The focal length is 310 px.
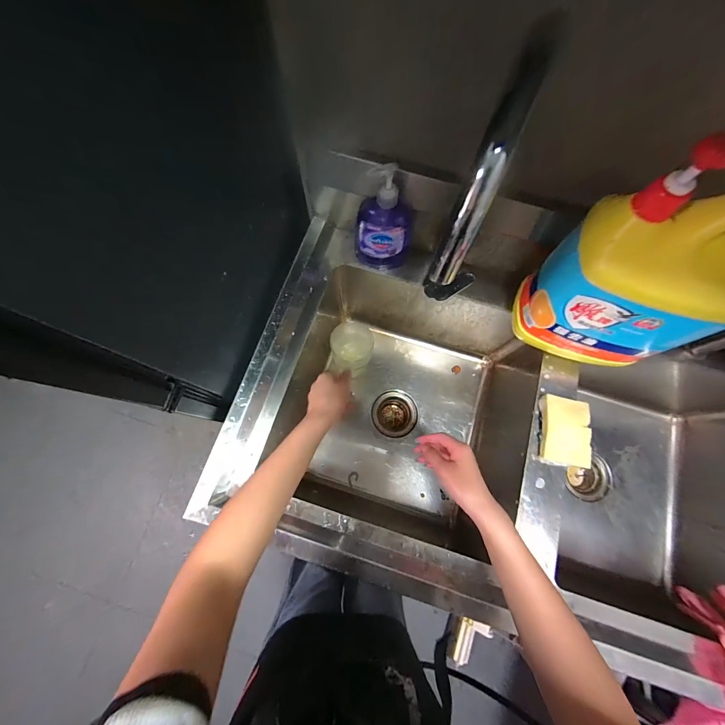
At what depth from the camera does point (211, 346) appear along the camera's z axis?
1.608 feet

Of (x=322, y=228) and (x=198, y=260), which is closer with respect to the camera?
(x=198, y=260)

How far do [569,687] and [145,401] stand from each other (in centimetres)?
49.7

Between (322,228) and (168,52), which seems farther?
(322,228)

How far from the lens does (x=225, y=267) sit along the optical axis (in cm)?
48.4

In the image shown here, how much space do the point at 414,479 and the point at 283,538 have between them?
367mm

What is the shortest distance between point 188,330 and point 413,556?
1.520ft

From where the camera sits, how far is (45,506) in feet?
4.19

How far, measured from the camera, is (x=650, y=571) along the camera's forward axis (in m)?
0.68

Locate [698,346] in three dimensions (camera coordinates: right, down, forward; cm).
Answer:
(58.3, -2.7, 54.3)

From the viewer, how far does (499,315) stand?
0.61 metres

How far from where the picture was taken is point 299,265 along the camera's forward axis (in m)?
0.58

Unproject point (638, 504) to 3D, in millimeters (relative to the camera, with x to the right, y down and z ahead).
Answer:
(639, 328, 725)

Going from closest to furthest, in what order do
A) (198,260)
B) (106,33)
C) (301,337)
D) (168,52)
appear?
(106,33) < (168,52) < (198,260) < (301,337)

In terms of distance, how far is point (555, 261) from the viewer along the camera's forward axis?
1.459ft

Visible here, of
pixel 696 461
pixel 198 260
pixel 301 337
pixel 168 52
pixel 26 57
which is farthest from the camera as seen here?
pixel 696 461

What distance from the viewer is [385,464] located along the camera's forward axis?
75.7cm

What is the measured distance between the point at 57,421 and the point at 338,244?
142.7 cm

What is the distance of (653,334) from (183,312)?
63.1 centimetres

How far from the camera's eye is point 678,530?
700mm

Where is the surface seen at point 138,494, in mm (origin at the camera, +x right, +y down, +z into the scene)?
(-985, 578, 1375)

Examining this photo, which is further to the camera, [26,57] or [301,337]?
[301,337]

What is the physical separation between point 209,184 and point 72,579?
1664 mm
